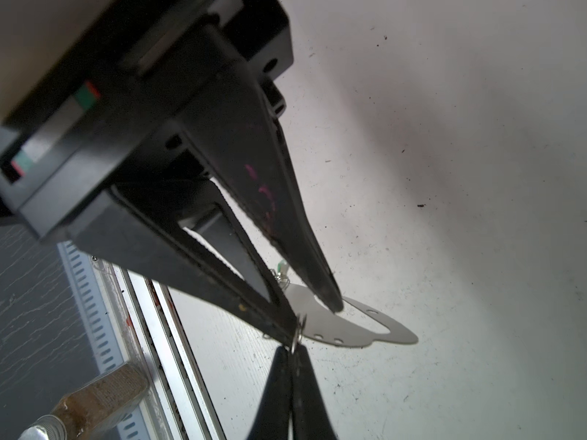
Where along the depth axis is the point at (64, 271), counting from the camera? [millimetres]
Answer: about 382 mm
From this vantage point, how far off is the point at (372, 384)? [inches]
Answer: about 12.3 in
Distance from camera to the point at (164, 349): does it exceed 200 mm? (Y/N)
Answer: Y
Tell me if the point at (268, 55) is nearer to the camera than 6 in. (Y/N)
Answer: Y
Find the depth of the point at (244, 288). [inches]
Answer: about 3.4 in
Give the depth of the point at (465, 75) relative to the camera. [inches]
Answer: about 13.5 in
